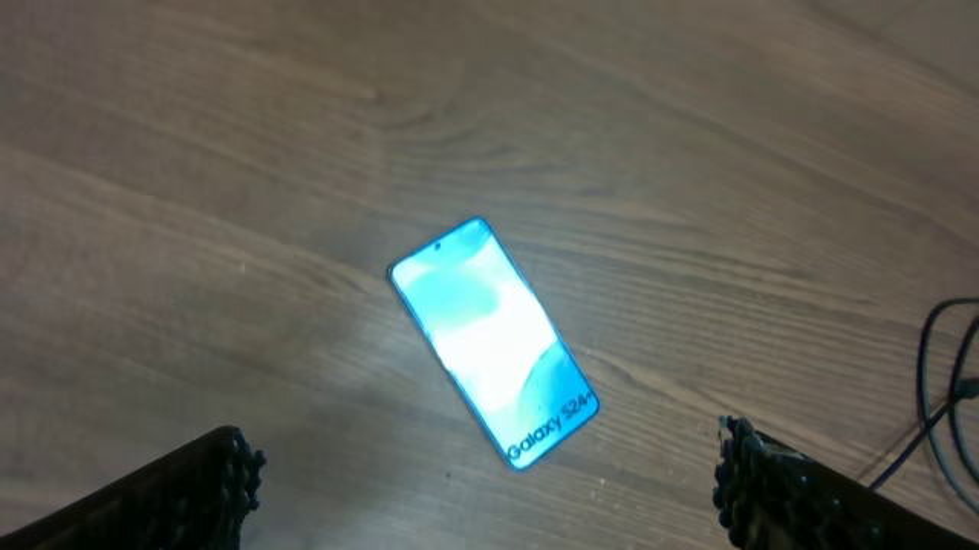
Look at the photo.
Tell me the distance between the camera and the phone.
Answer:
Somewhere near 0.327 meters.
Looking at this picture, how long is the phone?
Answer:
0.155 meters.
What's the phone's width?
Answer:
Around 0.074 meters across.
